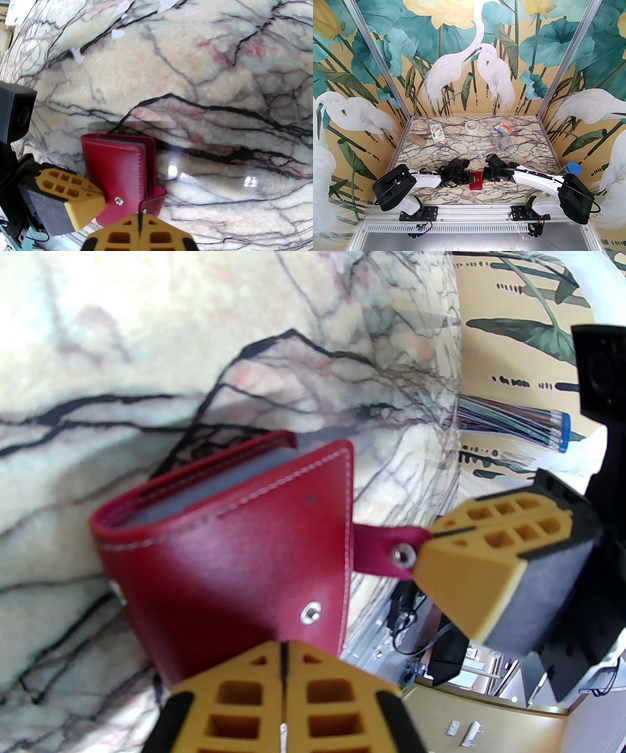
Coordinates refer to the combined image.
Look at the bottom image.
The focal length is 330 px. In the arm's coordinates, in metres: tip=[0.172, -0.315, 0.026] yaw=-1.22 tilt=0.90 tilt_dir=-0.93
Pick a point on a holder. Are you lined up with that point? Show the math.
Holder: at (230, 555)
Spot straight below the gripper: (218, 616)
Offset right in the image ≈ -0.016 m, after correcting for the viewing angle (in raw pixels, the point is right of the landing spot)
Offset up in the image ≈ 0.037 m
Image right, in the arm's axes = (cos(yaw), sin(yaw)) = (cos(-1.22), sin(-1.22)) = (0.344, -0.939)
Image up, in the arm's axes = (-sin(yaw), cos(yaw)) = (0.939, 0.344)
Move = offset right × image right + offset up × image up = -0.016 × (0.344, -0.939) + 0.037 × (0.939, 0.344) = (0.029, 0.028) m
Target = tip + move = (0.172, -0.315) + (0.029, 0.028) = (0.201, -0.287) m
Length of the move = √(0.029² + 0.028²) = 0.040 m
Lined up (within 0.02 m)? 0.040 ≥ 0.02, so no
